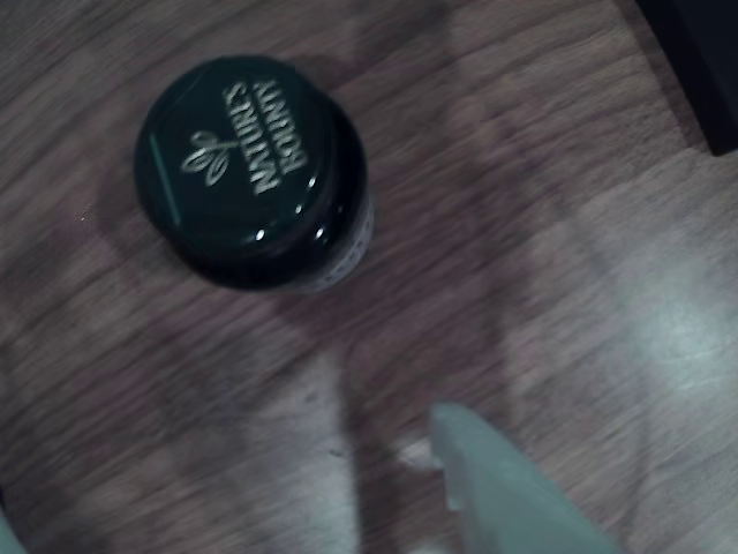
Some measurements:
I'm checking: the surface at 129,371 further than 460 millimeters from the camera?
no
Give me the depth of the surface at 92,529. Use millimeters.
I'd say 191 millimeters.
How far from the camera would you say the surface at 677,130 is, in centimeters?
Looks like 19.4 centimeters.
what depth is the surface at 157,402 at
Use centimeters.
It's 19.2 centimeters away.
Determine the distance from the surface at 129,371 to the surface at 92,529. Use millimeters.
I get 86 millimeters.
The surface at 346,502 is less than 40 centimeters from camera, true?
yes
